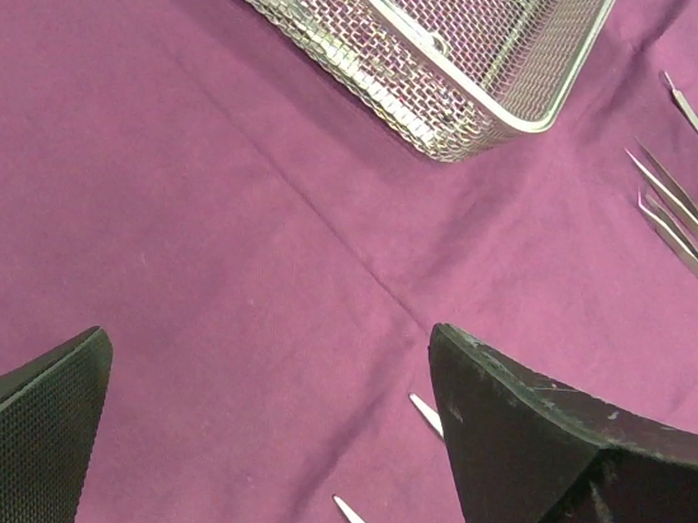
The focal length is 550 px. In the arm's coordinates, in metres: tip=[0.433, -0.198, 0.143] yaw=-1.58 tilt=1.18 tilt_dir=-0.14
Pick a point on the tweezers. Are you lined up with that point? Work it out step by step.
Tweezers: pixel (674, 196)
Going straight down, the gripper lands at: (194, 377)
Gap right in the picture ≈ 0.357 m
Gap up in the picture ≈ 0.144 m
Picture right, in the arm's axes = (cos(yaw), sin(yaw)) = (cos(-1.58), sin(-1.58)) = (-0.009, -1.000)
Picture up, in the arm's axes = (-sin(yaw), cos(yaw)) = (1.000, -0.009)
Move = gap right · picture right + gap up · picture up = 0.357 · (-0.009, -1.000) + 0.144 · (1.000, -0.009) = (0.141, -0.358) m
Target = tip + move = (0.433, -0.198) + (0.141, -0.358) = (0.574, -0.556) m
Distance to move = √(0.141² + (-0.358)²) = 0.385 m
Lined up (within 0.02 m)? 0.385 ≥ 0.02, so no
